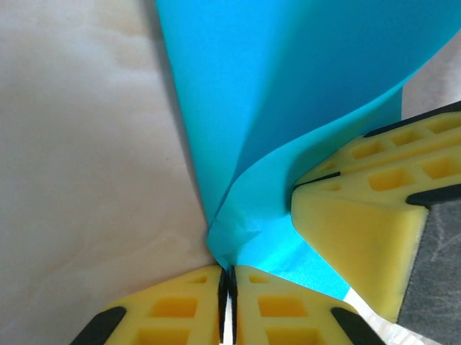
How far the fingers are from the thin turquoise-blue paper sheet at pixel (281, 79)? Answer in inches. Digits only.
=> 2.5
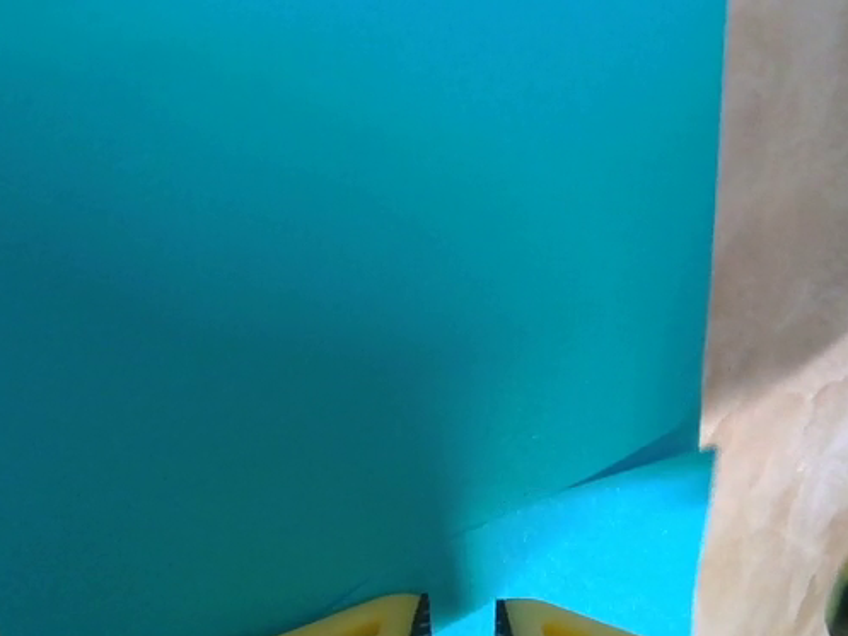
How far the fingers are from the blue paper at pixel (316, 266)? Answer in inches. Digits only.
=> 2.1
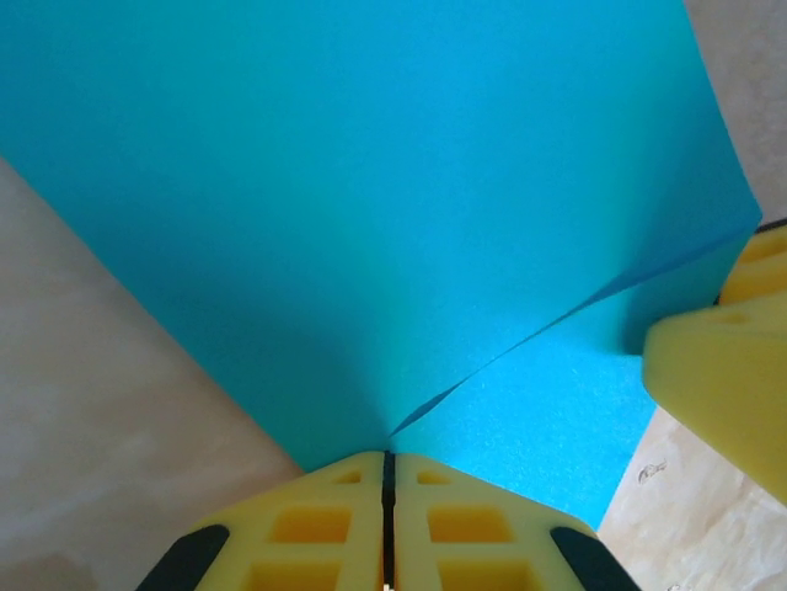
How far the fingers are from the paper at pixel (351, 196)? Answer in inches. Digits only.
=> 2.1
